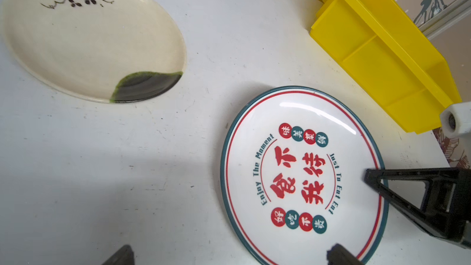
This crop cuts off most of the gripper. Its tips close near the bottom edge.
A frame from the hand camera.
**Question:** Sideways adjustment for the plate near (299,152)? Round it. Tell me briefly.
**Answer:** Something like 3in right.

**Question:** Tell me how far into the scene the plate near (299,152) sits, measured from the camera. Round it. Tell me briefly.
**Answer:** Approximately 10in.

